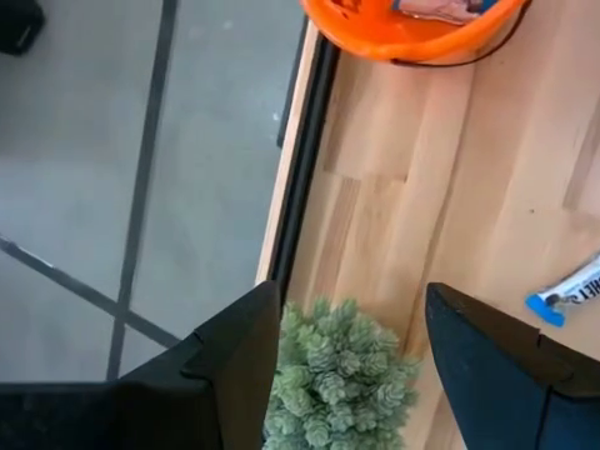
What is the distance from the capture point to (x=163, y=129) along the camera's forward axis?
1.606 meters

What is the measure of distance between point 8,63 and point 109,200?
910 millimetres

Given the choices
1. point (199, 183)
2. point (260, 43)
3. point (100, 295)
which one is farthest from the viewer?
point (100, 295)

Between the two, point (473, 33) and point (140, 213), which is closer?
point (473, 33)

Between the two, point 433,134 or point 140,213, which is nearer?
point 433,134

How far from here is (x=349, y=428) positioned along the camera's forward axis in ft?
0.965

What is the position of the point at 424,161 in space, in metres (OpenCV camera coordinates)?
(0.116, -0.059, 0.373)

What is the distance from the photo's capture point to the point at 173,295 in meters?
1.662

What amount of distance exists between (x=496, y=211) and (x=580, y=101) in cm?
10.7

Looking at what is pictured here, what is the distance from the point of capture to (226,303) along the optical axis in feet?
5.052

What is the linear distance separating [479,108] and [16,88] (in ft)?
7.536

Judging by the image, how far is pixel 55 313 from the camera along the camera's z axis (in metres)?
2.028

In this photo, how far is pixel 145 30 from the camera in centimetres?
160.1

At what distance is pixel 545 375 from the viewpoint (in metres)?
0.059

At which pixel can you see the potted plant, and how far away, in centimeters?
(339, 376), 30.4 centimeters

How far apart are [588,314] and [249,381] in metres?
0.355

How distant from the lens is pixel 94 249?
1.856 m

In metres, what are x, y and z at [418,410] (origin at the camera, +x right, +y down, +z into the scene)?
(0.118, 0.186, 0.397)
